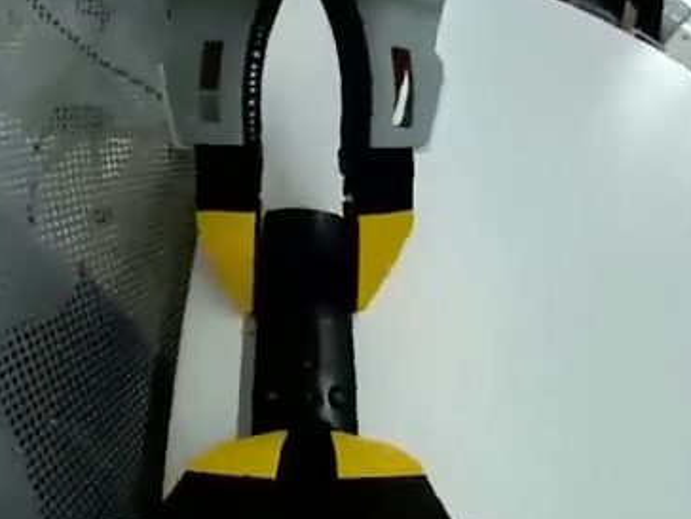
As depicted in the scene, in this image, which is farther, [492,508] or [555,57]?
[555,57]

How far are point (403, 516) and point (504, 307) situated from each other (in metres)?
0.140

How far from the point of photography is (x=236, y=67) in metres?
0.117

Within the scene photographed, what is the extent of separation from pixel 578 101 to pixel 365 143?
1.067 ft

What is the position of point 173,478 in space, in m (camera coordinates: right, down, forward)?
(-0.061, 0.083, 0.123)

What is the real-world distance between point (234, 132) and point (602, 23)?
885 mm

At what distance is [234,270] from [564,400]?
0.164 metres

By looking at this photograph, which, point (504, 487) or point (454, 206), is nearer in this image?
point (504, 487)

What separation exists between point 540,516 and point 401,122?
172 mm

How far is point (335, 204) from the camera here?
0.205 m

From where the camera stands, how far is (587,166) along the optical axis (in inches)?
10.67

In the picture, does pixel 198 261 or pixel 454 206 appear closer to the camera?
pixel 198 261

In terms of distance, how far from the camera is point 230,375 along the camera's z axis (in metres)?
0.151

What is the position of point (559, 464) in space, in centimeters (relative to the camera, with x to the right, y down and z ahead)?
(9.9, 9.4, 14.7)

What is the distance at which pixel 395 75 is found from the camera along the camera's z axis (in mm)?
123

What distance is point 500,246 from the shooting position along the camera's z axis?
0.684ft

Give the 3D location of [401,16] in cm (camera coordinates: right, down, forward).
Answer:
(2.0, -7.8, 11.2)

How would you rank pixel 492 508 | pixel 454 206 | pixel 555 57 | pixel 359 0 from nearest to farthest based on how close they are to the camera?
1. pixel 359 0
2. pixel 492 508
3. pixel 454 206
4. pixel 555 57

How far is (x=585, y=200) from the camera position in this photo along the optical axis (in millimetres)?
247

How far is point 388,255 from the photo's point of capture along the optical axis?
15.9 centimetres

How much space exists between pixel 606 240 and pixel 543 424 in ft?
0.461

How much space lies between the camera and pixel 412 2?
0.110 m

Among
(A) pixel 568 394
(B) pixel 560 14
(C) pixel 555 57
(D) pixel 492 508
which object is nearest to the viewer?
(D) pixel 492 508
